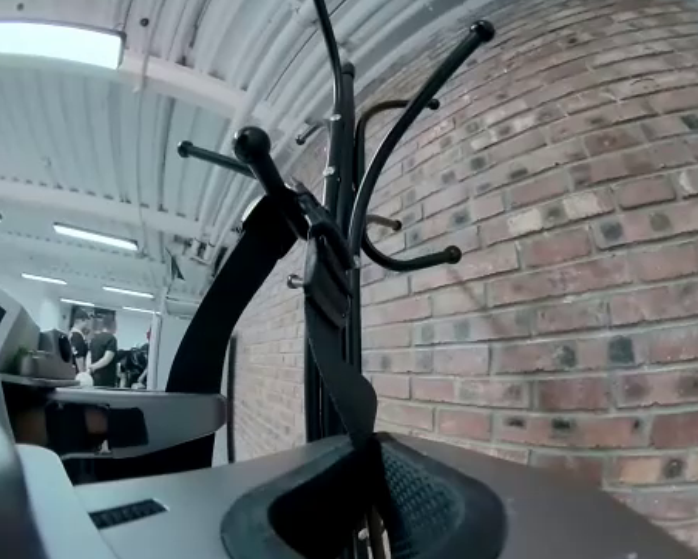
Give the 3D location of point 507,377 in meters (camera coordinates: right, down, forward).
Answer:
(0.259, 0.155, 0.309)

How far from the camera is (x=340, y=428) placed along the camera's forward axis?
167mm

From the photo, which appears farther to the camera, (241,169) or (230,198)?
(230,198)

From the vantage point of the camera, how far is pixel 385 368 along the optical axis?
0.514m

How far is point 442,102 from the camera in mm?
593

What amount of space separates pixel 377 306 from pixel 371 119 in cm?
78.5

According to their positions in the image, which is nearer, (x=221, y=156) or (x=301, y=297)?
(x=221, y=156)

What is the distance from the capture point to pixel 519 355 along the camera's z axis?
0.304 m

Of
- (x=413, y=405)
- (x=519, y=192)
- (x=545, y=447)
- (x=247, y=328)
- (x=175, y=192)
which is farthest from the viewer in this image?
(x=175, y=192)

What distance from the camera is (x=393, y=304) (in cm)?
54.7

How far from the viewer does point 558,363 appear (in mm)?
255

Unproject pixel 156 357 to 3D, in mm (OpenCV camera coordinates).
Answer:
(-1267, 459, 1249)

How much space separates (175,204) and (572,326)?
11.161 ft

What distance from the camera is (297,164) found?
1479mm

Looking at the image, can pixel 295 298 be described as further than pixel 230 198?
No

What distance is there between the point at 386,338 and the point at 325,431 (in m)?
0.385

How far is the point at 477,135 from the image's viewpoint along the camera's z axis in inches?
18.64

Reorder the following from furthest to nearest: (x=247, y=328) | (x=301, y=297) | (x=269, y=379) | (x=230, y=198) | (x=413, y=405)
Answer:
(x=230, y=198), (x=247, y=328), (x=269, y=379), (x=301, y=297), (x=413, y=405)

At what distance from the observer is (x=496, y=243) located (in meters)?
0.388

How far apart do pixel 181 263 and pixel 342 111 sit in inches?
147.77

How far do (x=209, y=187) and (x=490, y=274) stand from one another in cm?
202.4

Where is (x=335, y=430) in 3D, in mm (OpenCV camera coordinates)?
(-13, 122, 167)

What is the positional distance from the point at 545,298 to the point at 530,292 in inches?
1.09
